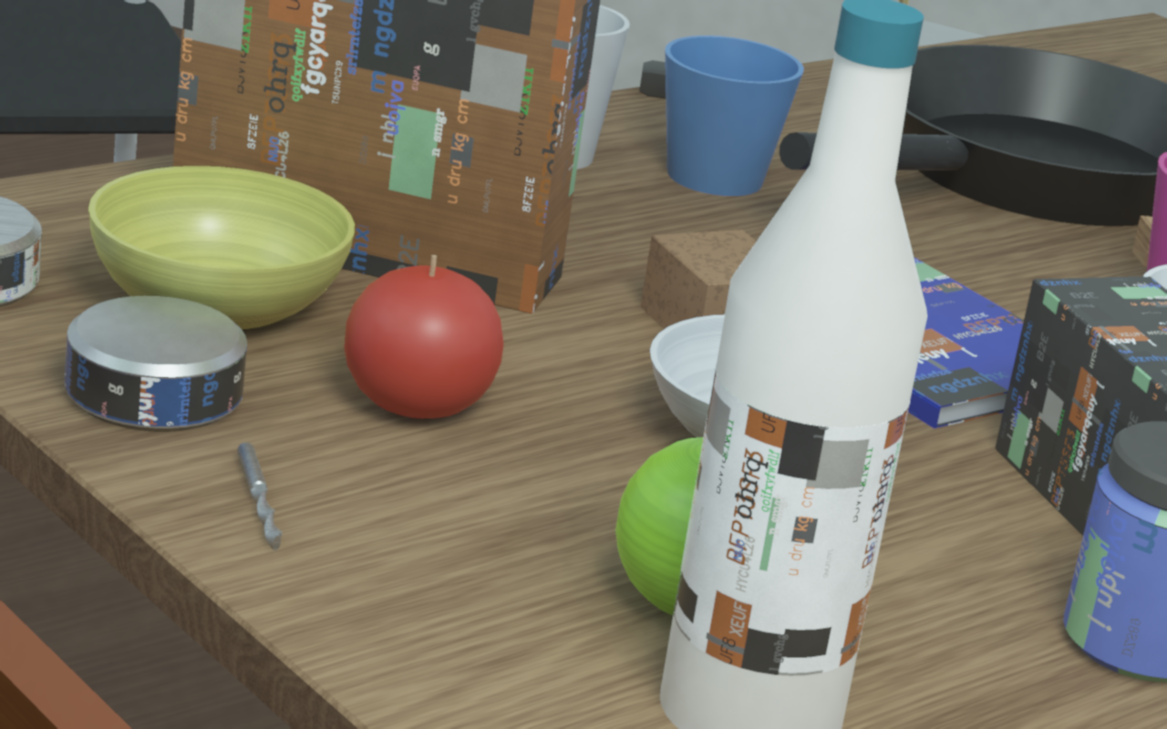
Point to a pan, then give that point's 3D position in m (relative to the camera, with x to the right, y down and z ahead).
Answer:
(1031,124), at (0.310, -0.166, 1.788)

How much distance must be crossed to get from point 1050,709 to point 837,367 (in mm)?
226

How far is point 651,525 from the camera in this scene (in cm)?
108.8

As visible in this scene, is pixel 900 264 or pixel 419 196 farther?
pixel 419 196

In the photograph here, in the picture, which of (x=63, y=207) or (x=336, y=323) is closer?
(x=336, y=323)

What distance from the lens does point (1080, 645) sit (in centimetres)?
113.6

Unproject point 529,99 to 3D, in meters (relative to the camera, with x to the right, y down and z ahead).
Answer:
(-0.028, -0.138, 1.348)

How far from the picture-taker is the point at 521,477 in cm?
122.4

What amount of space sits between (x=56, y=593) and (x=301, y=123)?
159.6 centimetres

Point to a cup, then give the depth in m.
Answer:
[726, 113], 1.563 m

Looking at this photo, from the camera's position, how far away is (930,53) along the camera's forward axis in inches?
69.92

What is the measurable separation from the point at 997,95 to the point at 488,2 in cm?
57.5

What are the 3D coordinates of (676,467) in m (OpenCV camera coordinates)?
(0.040, 0.044, 1.095)

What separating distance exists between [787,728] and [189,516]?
0.962ft

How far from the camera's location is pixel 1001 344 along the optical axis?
1.41 meters

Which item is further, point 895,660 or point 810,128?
point 810,128

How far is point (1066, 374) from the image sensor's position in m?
1.25

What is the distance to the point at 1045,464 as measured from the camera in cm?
127.4

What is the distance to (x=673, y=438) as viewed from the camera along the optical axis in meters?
1.28
